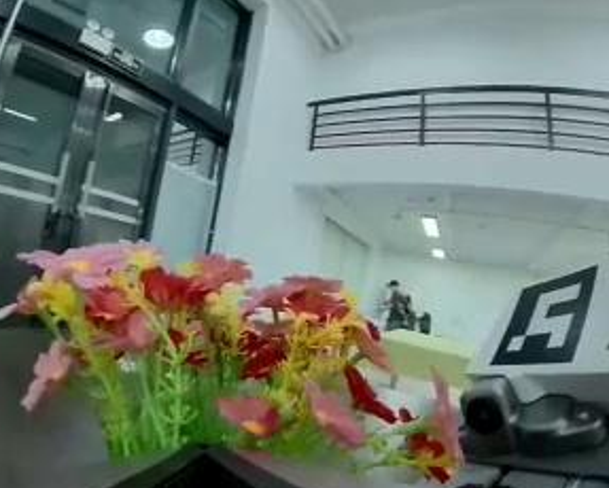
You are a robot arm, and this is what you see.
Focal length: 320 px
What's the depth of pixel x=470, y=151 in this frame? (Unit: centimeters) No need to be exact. 391
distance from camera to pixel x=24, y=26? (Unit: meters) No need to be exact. 1.59
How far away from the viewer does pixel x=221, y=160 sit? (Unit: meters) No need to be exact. 3.78
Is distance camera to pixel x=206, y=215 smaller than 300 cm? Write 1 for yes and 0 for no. 0
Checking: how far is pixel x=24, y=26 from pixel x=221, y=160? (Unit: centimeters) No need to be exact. 249
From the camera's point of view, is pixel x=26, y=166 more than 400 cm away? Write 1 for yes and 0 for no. 0
